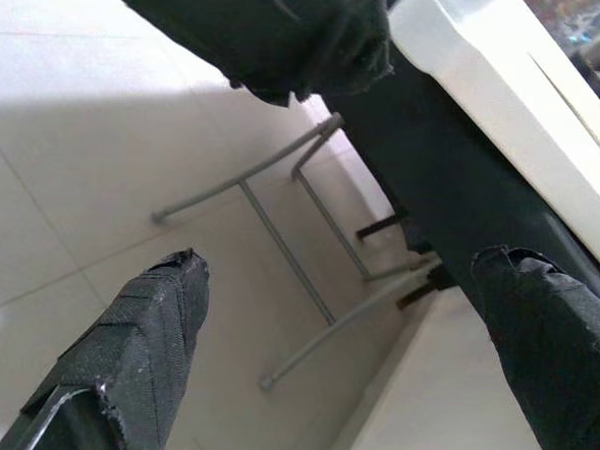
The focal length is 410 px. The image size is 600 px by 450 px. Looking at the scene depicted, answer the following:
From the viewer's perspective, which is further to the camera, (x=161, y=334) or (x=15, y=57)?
(x=15, y=57)

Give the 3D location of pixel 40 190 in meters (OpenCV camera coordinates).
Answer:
(-0.515, -0.068, 0.827)

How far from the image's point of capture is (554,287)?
0.248ft

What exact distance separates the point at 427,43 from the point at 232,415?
0.80m

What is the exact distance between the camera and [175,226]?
96.4cm

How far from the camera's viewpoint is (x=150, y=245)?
0.91m

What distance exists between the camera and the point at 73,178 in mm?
870

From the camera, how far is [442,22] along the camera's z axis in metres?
0.28

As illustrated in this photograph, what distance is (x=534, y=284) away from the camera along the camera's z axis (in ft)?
0.26

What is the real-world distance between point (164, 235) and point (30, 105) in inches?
15.21

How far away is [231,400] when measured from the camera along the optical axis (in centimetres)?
86.5

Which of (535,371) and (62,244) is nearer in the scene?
(535,371)

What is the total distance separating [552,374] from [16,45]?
1147 millimetres

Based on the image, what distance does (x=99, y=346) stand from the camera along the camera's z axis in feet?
0.21

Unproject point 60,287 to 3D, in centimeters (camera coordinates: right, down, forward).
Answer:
(-45.0, 11.8, 78.5)

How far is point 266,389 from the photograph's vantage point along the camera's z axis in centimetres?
92.9

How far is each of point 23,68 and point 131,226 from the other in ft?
1.35

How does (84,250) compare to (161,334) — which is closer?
(161,334)

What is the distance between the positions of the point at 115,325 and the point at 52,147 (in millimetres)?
956

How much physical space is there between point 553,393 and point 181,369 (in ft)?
0.23

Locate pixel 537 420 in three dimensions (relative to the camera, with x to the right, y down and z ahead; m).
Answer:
(0.044, 0.037, 0.077)
